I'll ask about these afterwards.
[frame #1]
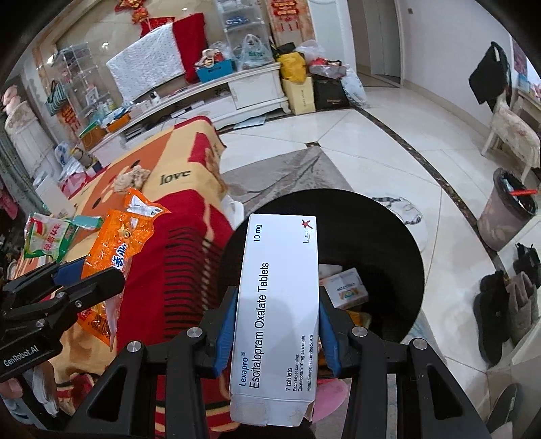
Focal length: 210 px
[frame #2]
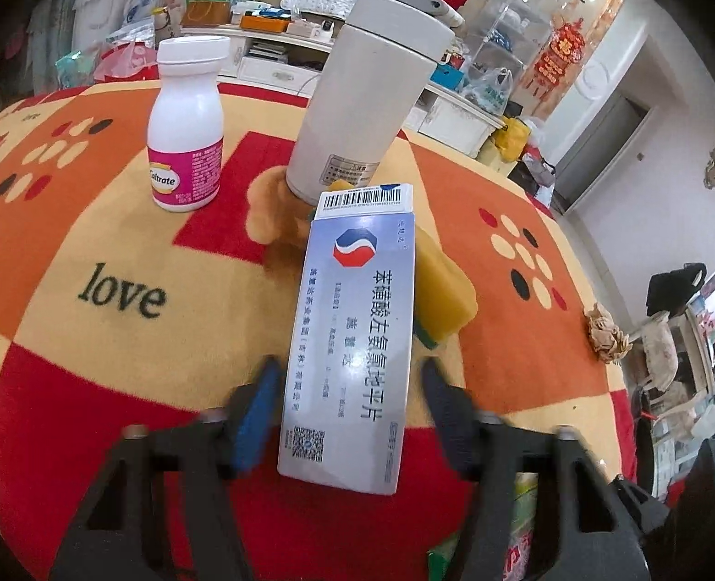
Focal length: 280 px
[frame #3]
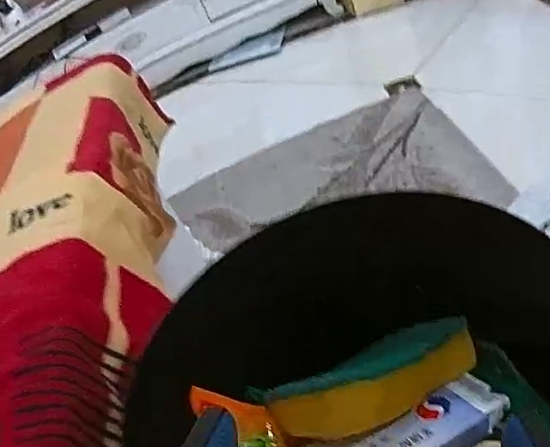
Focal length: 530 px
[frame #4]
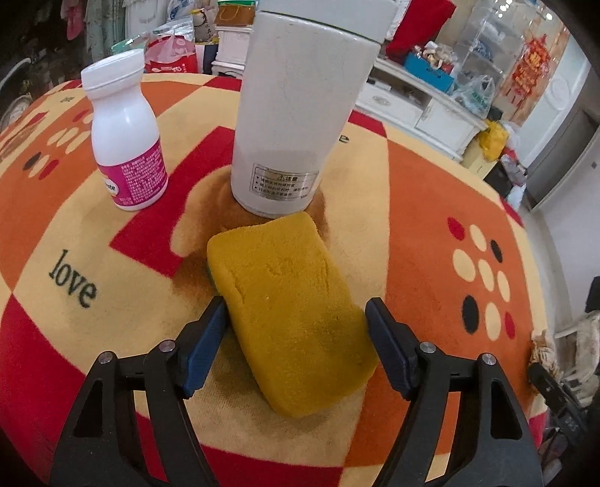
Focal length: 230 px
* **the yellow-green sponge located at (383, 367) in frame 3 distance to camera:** 9.7 inches
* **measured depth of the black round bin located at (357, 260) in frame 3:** 10.8 inches
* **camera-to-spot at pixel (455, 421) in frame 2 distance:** 3.0 inches
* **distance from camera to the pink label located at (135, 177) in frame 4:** 4.6 inches
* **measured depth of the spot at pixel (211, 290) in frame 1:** 8.6 inches
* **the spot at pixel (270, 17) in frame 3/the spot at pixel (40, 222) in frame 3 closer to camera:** the spot at pixel (40, 222) in frame 3
